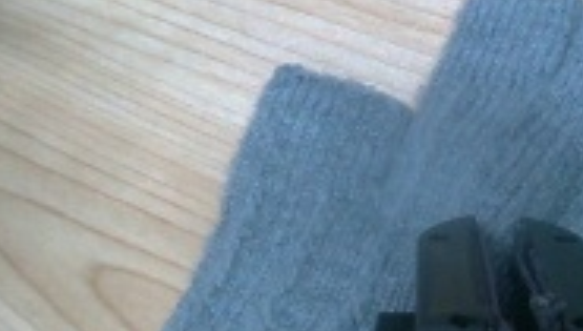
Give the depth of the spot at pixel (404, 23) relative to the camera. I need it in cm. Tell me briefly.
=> About 15.2 cm from the camera.
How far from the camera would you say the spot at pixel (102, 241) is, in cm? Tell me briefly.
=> The camera is 14.8 cm from the spot at pixel (102, 241).
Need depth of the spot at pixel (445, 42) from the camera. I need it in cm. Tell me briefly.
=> Roughly 14.3 cm from the viewpoint.
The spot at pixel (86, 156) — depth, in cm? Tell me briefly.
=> Its depth is about 16.2 cm.
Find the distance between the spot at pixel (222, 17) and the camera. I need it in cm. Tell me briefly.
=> Estimated at 17.1 cm.
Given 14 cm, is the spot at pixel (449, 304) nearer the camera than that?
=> Yep
